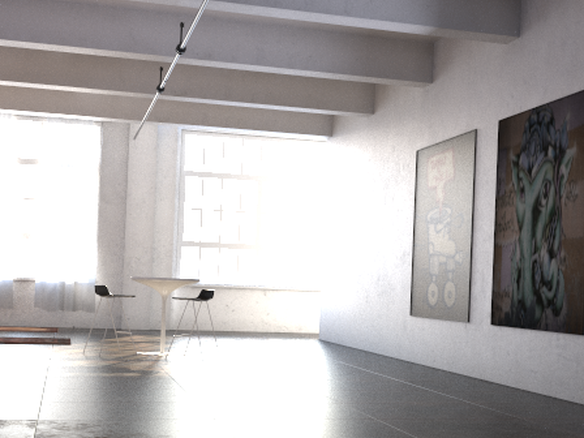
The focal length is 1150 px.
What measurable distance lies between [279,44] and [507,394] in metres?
5.59

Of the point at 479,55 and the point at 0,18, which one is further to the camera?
the point at 0,18

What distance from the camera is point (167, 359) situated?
543 inches

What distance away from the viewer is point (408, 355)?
14.6 meters

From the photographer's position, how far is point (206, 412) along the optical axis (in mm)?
8212

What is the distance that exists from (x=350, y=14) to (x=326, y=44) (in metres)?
2.96

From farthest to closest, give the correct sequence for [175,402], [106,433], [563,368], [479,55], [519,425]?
[479,55]
[563,368]
[175,402]
[519,425]
[106,433]

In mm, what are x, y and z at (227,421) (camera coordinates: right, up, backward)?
(-417, -1332, -7694)

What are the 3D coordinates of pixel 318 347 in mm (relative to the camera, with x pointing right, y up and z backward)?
(400, -1922, -17390)

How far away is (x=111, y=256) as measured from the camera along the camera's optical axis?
2188cm

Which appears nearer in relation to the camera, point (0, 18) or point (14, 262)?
point (0, 18)

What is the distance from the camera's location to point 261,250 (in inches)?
892

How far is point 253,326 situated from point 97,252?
10.4 ft

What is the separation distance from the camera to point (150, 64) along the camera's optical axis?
1656 centimetres

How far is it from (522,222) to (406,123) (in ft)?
15.0

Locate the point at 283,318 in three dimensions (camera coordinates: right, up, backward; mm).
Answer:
(-153, -1928, -22558)

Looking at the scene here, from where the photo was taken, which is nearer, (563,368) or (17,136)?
(563,368)

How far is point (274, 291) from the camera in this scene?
22548mm

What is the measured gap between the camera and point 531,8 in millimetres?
11133

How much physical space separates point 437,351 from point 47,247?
10142 mm

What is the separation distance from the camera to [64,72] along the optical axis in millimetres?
16348

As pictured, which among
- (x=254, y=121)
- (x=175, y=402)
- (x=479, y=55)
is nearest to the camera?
(x=175, y=402)

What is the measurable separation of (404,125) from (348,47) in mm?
1747
